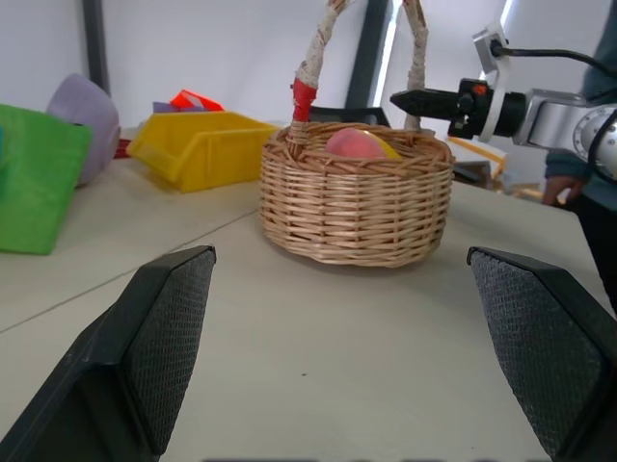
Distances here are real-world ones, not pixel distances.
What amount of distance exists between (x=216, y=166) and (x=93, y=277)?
244mm

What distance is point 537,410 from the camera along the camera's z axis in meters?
0.073

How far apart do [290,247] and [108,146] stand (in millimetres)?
255

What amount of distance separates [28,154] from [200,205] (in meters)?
0.175

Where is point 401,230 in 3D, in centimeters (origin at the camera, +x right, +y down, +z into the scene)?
(8.2, -0.2, 33.6)

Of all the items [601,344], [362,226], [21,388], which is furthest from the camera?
[362,226]

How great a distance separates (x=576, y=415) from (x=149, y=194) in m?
0.476

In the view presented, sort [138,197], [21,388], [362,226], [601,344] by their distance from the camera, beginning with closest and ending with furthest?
[601,344] → [21,388] → [362,226] → [138,197]

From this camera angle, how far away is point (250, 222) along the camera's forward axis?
1.407 ft

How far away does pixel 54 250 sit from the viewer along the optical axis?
329mm

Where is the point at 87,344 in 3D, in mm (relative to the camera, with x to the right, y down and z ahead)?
(-36, 18, 61)

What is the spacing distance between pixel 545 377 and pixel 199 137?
454mm

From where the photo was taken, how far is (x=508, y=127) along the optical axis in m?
0.395

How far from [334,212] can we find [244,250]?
9.7cm

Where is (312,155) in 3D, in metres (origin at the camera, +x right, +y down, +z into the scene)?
(0.004, -0.067, 0.334)

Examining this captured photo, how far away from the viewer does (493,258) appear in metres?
0.091

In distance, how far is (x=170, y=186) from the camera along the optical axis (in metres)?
0.501

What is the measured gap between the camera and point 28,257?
1.035 ft

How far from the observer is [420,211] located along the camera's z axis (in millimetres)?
338

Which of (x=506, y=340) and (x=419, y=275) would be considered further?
(x=419, y=275)

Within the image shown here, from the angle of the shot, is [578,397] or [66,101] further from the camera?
[66,101]

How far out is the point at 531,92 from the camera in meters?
0.388

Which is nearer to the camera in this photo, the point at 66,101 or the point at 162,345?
the point at 162,345
